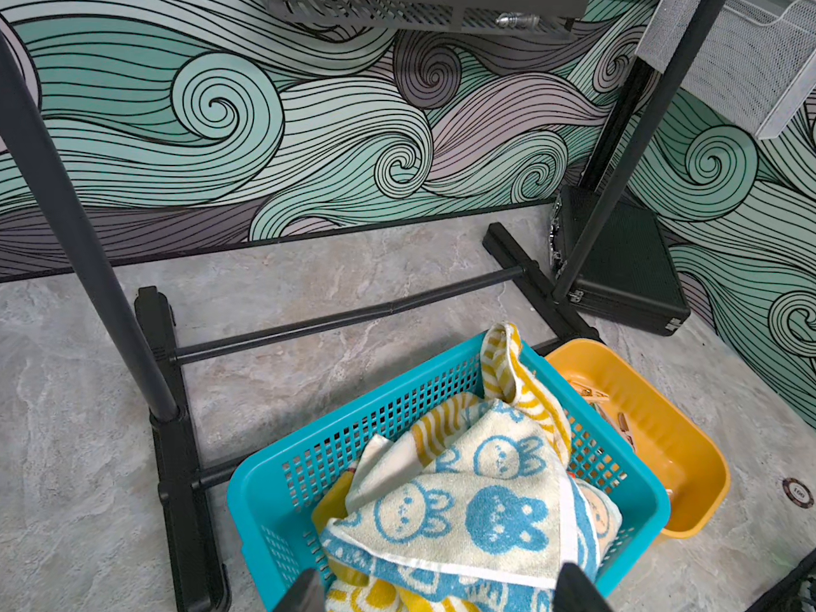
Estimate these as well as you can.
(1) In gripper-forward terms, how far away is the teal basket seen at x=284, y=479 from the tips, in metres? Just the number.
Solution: 0.239
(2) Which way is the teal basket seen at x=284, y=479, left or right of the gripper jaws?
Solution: left
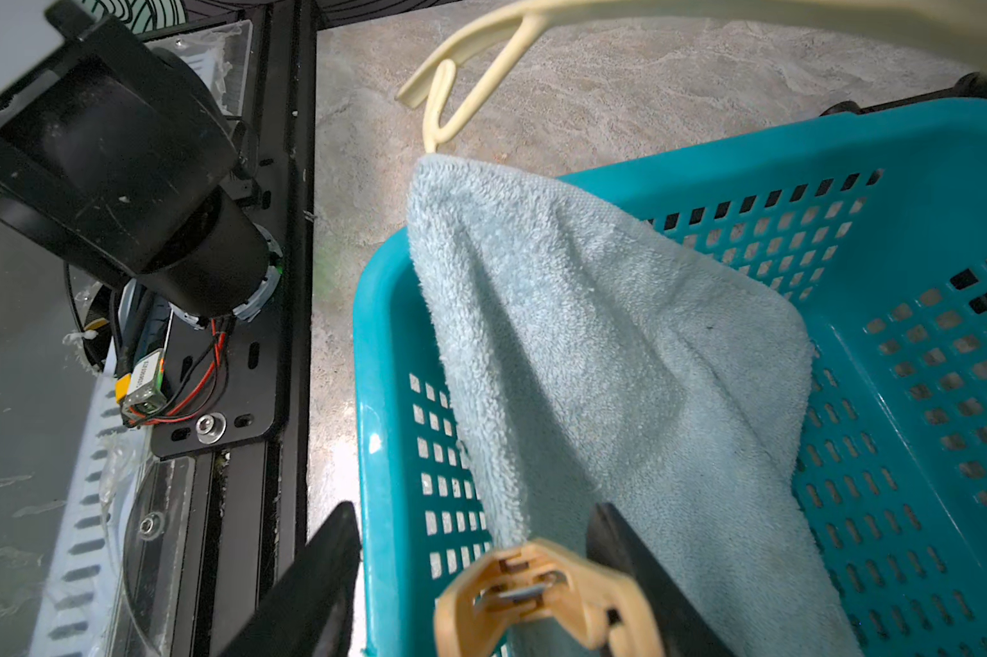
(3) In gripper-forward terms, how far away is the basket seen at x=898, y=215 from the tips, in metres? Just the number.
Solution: 0.126
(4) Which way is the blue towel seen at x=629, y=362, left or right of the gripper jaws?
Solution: right
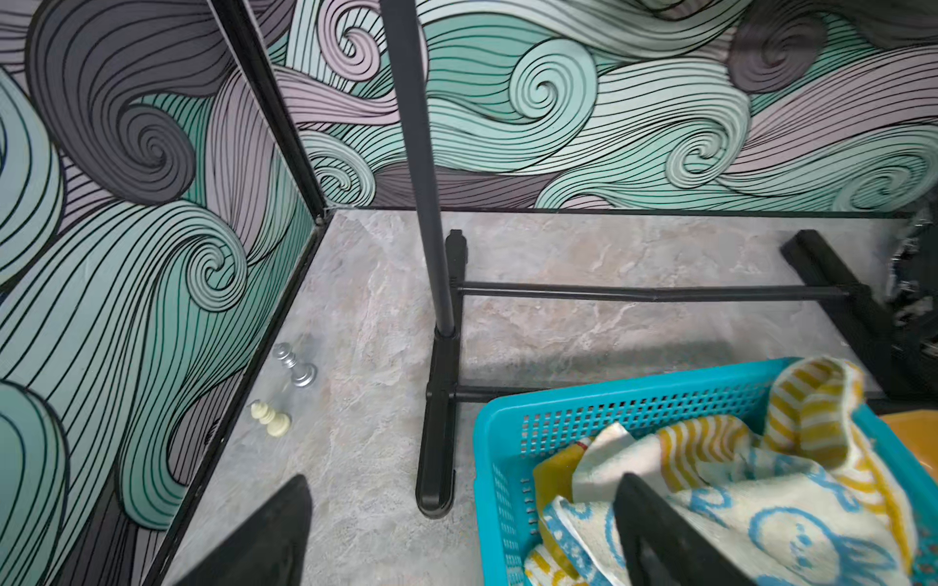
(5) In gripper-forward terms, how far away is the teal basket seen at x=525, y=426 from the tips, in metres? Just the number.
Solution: 0.176
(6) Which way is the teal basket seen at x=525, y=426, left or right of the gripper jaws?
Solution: right
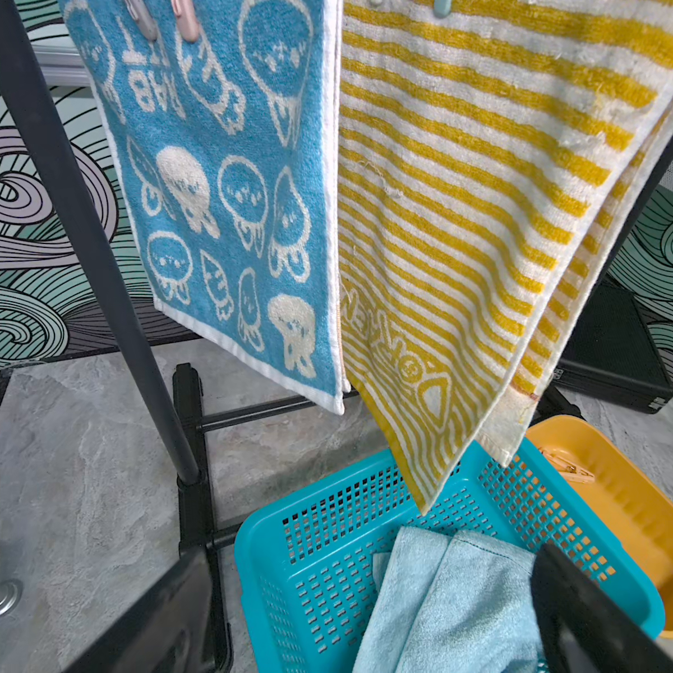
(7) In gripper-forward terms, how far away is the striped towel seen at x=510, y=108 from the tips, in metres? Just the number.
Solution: 0.149
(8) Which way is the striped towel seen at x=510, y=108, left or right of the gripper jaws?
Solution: right
